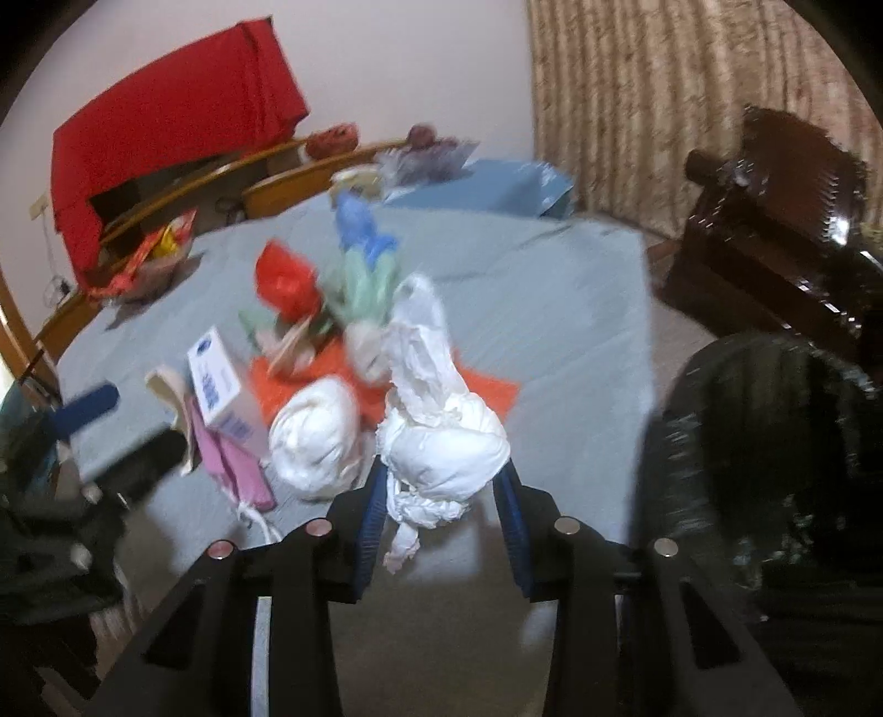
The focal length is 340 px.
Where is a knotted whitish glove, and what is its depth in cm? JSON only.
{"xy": [442, 444], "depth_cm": 10.3}
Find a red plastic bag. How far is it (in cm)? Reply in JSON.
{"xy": [283, 274], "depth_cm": 20.4}
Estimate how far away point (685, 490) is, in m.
0.117
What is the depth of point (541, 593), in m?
0.063
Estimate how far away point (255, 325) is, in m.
0.277
